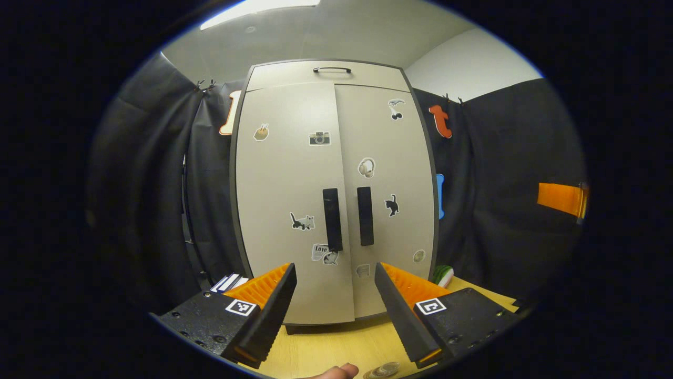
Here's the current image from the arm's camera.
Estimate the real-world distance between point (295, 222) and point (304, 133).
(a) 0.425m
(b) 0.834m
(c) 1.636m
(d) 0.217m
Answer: d
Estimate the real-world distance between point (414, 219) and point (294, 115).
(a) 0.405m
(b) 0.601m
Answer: a
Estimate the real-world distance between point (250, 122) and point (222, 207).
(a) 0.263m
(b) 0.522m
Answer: b
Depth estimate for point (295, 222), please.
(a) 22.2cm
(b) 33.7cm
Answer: b
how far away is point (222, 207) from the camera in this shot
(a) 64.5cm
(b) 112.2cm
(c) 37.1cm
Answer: a
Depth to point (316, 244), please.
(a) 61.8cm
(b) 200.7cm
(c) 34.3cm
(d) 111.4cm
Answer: c
